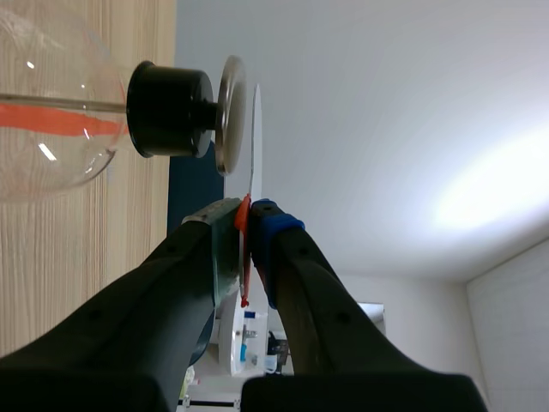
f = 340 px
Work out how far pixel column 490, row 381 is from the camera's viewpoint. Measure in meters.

2.41

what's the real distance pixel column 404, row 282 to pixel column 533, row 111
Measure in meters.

1.87

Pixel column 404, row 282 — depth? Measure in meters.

2.81

